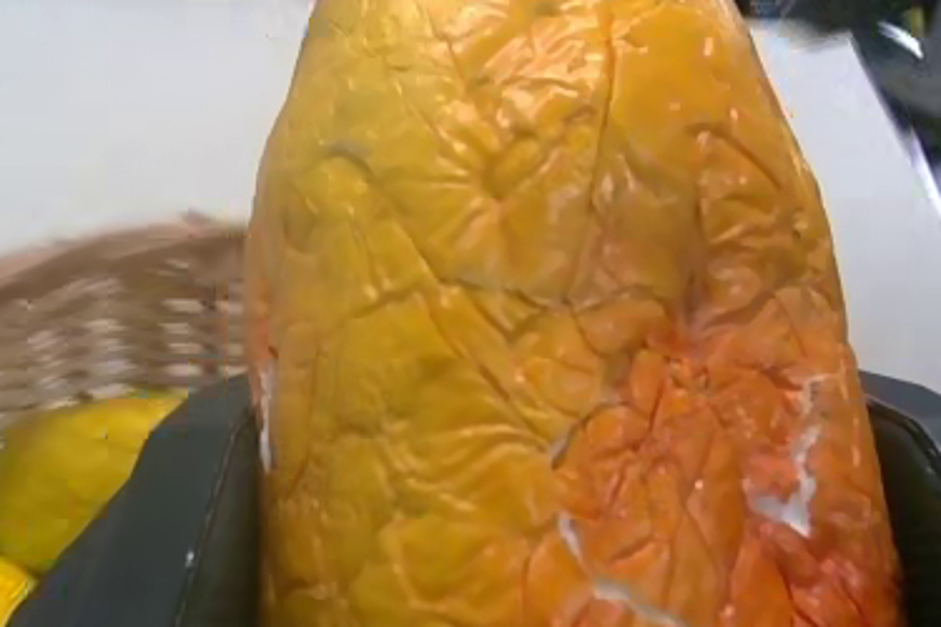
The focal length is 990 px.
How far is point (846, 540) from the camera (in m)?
0.068
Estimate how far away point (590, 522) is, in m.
0.065
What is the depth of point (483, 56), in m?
0.077
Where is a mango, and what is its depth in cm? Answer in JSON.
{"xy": [580, 445], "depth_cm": 6.7}
